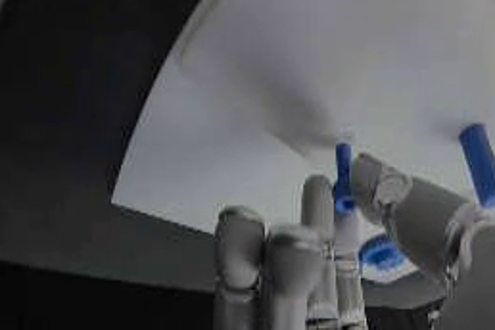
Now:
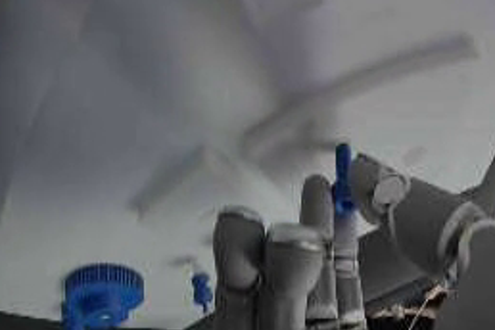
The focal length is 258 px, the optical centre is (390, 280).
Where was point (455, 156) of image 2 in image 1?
out of view
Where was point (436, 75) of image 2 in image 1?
out of view
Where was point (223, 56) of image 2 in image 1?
out of view
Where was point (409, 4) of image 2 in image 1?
out of view
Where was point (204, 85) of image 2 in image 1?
out of view
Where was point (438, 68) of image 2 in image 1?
out of view
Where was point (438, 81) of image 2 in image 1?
out of view
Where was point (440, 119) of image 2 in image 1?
out of view
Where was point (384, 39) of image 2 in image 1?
out of view
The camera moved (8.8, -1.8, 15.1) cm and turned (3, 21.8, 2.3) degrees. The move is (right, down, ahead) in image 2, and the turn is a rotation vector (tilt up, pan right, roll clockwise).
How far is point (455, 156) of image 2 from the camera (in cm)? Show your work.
Match in image 1: out of view, so can't triangulate
Depth ≈ 18.2 cm
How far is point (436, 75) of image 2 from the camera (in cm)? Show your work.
Match in image 1: out of view, so can't triangulate
Depth ≈ 10.4 cm
